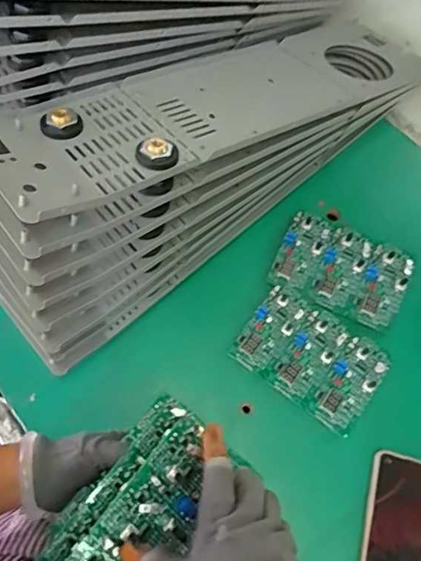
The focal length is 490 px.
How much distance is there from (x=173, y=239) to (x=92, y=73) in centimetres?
23.7

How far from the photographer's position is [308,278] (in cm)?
57.7

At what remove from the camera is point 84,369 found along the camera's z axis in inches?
21.30

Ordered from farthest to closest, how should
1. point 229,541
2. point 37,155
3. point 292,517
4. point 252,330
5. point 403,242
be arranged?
point 403,242 > point 252,330 > point 292,517 > point 37,155 > point 229,541

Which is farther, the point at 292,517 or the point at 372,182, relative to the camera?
the point at 372,182

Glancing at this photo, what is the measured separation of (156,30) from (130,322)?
343 mm

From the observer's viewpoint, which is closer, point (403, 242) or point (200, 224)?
point (200, 224)

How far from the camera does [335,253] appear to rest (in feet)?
1.910

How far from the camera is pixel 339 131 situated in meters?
0.580

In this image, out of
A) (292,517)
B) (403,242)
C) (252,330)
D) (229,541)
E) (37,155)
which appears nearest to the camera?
(229,541)

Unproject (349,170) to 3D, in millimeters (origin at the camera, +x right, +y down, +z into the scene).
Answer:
(180, -142, 636)

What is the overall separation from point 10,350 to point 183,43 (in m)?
0.425

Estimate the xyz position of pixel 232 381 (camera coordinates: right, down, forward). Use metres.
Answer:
(0.024, 0.111, 0.547)

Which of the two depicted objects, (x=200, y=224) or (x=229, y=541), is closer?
(x=229, y=541)

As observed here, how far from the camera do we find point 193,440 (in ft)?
1.259

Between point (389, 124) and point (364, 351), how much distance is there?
320mm

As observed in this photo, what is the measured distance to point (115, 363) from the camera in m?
0.544

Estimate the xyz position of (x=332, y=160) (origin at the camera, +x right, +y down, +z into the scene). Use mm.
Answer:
(158, -157, 637)

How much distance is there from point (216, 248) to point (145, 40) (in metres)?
0.261

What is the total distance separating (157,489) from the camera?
1.212 feet

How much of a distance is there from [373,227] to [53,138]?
40.4 centimetres

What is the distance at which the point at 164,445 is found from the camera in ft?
1.237

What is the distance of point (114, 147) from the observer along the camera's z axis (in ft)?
1.405
